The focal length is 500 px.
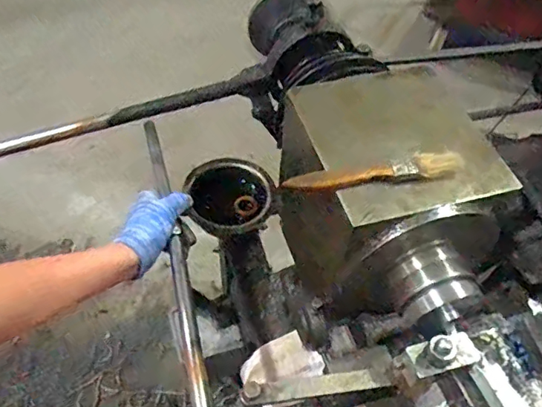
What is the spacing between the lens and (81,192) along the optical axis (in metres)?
0.717

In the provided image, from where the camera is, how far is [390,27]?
2.225 meters

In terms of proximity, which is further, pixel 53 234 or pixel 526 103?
pixel 53 234

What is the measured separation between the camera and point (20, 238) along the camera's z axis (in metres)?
0.752

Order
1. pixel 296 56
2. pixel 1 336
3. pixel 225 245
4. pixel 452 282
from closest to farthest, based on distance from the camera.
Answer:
pixel 452 282, pixel 1 336, pixel 296 56, pixel 225 245

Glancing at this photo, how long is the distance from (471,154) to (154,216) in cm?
32.5

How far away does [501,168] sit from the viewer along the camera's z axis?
44.0cm

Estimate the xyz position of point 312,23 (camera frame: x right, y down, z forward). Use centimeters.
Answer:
(4.9, -21.0, 60.8)

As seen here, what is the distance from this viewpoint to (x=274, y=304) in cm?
70.8

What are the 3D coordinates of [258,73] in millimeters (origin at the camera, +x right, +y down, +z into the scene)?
(-16, -159, 630)

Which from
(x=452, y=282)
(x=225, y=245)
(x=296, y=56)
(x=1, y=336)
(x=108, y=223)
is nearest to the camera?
(x=452, y=282)

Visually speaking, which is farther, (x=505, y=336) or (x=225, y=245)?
(x=225, y=245)

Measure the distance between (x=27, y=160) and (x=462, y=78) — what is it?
0.543 meters

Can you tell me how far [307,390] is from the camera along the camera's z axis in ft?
1.436

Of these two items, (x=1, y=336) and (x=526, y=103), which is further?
(x=526, y=103)

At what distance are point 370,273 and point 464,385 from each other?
15.8 centimetres

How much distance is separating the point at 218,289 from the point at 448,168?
39.3 cm

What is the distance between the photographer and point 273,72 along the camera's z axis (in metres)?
0.631

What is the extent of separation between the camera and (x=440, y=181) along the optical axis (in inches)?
16.99

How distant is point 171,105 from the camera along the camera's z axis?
629 millimetres

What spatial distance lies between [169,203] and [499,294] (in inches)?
16.52

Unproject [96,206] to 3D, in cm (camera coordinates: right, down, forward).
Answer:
(-26.3, 0.6, 75.4)

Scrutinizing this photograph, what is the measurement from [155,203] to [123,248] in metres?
0.065
